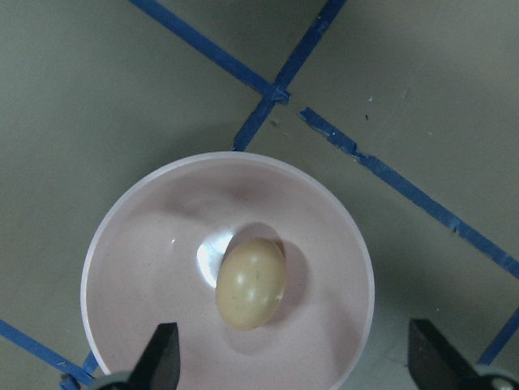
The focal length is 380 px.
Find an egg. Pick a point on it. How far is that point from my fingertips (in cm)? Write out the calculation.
Where the fingertips would meet: pixel (290, 331), depth ≈ 16.0 cm
Egg: pixel (251, 282), depth ≈ 21.7 cm
Forward = object depth - fingertip depth = 21.7 - 16.0 = 5.7 cm
Right of the fingertips ≈ -1.8 cm
Down from the fingertips ≈ -0.8 cm
Total distance = sqrt(forward^2 + right^2 + down^2) = sqrt(5.7^2 + (-1.8)^2 + (-0.8)^2) = 6.0 cm
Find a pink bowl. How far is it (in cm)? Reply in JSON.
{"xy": [159, 245], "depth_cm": 23.4}
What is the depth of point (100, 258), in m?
0.191
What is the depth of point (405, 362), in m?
0.267
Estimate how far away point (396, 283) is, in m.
0.261
